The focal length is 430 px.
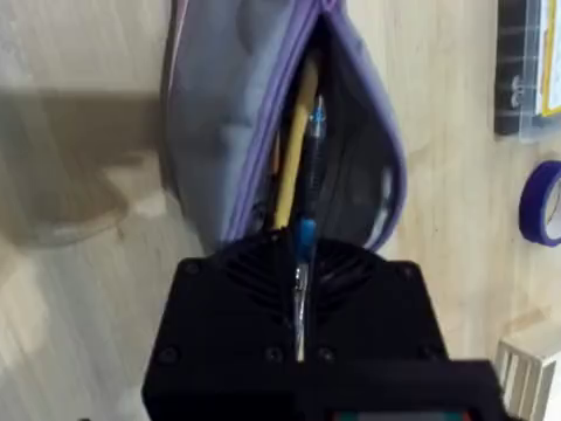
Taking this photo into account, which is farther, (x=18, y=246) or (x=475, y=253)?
(x=475, y=253)

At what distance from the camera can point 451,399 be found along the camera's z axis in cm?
9.9

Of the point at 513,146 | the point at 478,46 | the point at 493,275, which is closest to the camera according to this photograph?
the point at 478,46

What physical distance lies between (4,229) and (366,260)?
0.17 meters

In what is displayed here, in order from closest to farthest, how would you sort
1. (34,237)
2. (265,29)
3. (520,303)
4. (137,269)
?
(265,29) < (34,237) < (137,269) < (520,303)

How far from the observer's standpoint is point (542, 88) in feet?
1.22

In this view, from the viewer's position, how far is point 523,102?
0.37m

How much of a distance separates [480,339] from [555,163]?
21.7 cm

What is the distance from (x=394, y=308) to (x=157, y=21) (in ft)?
0.62

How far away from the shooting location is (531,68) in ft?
1.18

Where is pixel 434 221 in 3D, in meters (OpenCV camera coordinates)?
(0.142, 0.010, 0.390)

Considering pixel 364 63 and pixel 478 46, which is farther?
pixel 478 46

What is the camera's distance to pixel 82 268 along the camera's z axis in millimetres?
237

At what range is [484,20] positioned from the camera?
361 millimetres

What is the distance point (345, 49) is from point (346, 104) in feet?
0.11

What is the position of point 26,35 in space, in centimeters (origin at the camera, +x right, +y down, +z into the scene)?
(-11.6, -8.0, 19.9)

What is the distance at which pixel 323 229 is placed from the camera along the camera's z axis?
0.799 ft

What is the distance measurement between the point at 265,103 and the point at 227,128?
0.78 inches

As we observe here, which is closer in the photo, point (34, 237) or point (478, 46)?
point (34, 237)

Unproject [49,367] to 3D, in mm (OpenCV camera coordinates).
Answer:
(-127, 87, 241)

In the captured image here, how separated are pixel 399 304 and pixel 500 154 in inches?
13.70

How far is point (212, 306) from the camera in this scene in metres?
0.15

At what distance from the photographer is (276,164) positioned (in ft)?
0.78
